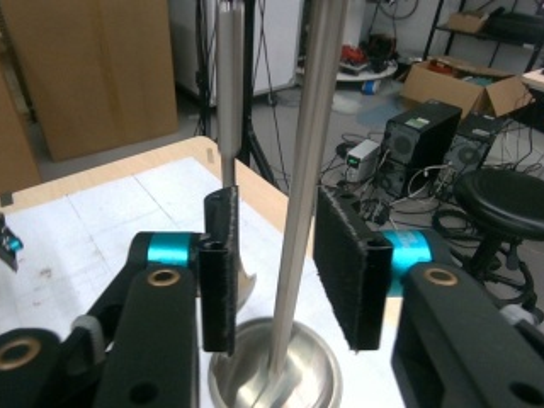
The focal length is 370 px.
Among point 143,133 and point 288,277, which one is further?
point 143,133

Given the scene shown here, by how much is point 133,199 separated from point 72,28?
1.400 metres

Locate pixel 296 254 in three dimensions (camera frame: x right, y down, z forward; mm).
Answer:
(19, 40, 295)

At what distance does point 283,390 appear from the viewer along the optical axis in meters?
0.391

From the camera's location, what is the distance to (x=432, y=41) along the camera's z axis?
3.000 m

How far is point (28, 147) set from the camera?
4.307 feet

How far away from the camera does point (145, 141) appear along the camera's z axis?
2111 millimetres

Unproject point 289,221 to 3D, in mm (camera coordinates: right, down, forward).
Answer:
(13, 13, 282)

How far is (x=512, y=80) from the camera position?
237.2 centimetres

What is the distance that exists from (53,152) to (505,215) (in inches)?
76.57

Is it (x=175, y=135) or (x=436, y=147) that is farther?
(x=175, y=135)

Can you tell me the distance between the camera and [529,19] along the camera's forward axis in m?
2.441

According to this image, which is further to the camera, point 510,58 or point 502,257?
point 510,58

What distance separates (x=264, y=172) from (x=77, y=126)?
1.019 metres

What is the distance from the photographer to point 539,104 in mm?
2474

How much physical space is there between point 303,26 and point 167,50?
1347mm

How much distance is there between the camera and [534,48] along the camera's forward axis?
7.816ft

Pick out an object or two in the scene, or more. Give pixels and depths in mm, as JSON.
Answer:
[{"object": "pole", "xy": [310, 170], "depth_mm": 247}]
